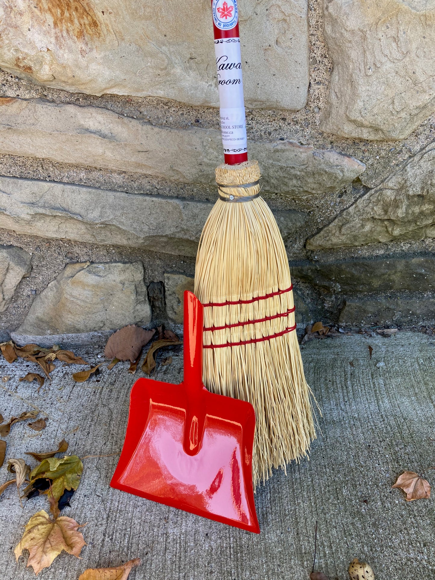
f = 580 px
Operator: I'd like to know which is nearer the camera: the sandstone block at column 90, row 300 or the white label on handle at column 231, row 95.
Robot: the white label on handle
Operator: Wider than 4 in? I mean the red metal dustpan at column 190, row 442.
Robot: yes
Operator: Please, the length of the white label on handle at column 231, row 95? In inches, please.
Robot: around 4.5 in
